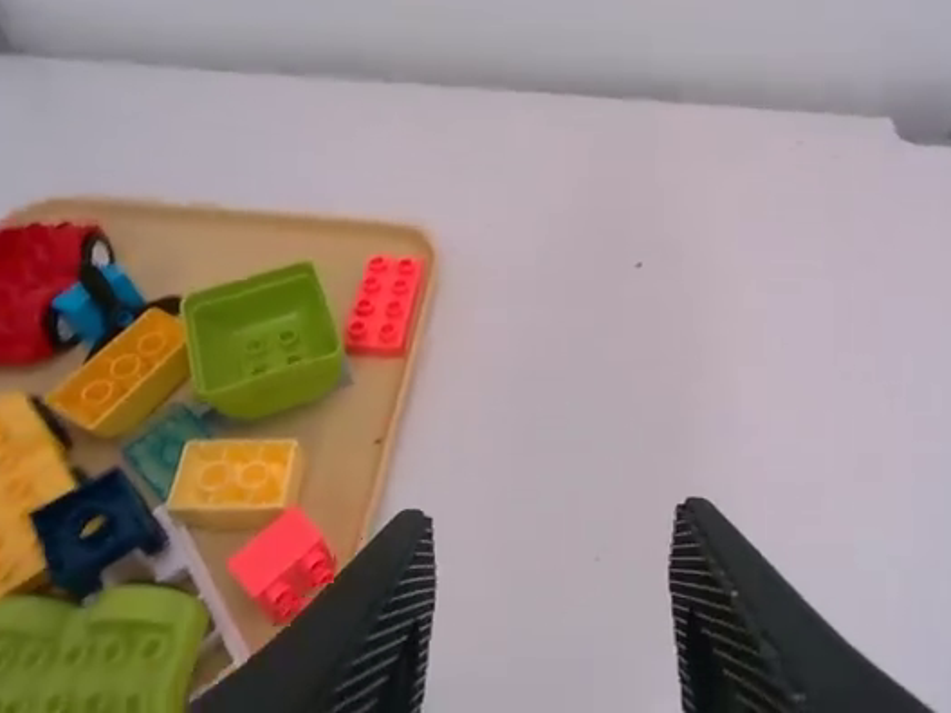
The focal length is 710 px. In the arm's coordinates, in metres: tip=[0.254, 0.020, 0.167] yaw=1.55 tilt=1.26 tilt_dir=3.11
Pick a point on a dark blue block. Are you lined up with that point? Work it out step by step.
Dark blue block: at (94, 533)
Where the gripper would land, going straight down: below the image
Offset right in the image ≈ -0.166 m
Offset up in the image ≈ 0.078 m
Image right, in the arm's axes = (cos(yaw), sin(yaw)) = (cos(1.55), sin(1.55)) = (0.021, 1.000)
Image up, in the arm's axes = (-sin(yaw), cos(yaw)) = (-1.000, 0.021)
Move = offset right × image right + offset up × image up = -0.166 × (0.021, 1.000) + 0.078 × (-1.000, 0.021) = (-0.081, -0.164) m
New position = tip + move = (0.254, 0.020) + (-0.081, -0.164) = (0.173, -0.144) m
Distance to move = √((-0.081)² + (-0.164)²) = 0.183 m
Lined up (within 0.02 m)? 0.183 ≥ 0.02, so no
